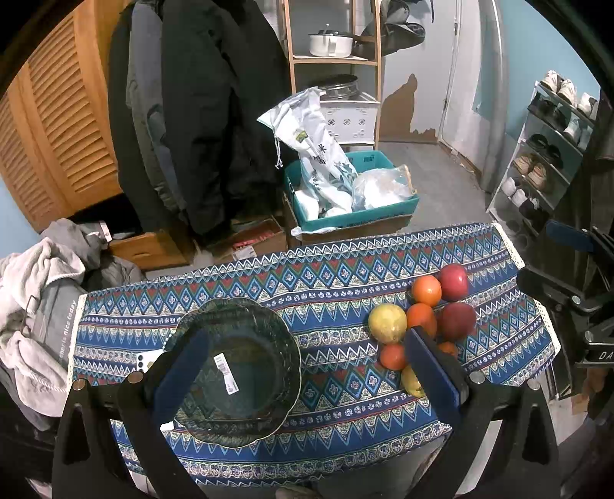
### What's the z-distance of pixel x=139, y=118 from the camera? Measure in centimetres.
Roughly 36.7 cm.

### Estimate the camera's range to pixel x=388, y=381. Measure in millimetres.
It's roughly 325 mm from the lens.

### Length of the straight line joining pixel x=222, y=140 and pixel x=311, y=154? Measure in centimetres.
It comes to 21.7 cm.

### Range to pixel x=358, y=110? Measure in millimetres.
The depth is 644 mm.

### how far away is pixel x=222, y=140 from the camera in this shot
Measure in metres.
The depth is 0.482 m.

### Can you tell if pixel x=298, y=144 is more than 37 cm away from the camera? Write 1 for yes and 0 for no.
1

